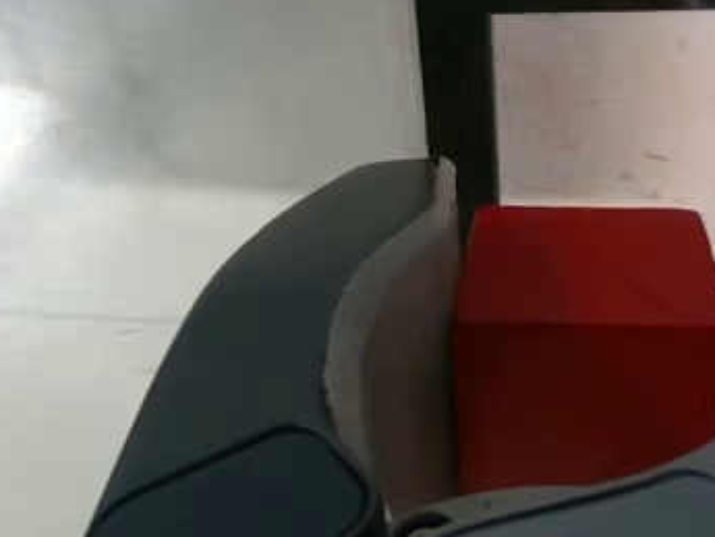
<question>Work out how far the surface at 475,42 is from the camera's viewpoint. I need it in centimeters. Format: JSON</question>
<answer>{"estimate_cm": 18.6}</answer>
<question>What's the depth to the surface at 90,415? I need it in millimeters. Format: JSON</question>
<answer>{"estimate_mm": 293}</answer>
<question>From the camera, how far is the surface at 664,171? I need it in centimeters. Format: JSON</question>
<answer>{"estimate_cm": 19.0}</answer>
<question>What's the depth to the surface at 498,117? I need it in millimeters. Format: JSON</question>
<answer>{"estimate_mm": 194}</answer>
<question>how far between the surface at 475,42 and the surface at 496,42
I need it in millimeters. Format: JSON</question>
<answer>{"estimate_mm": 5}</answer>
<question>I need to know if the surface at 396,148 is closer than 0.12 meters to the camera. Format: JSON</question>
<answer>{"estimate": false}</answer>
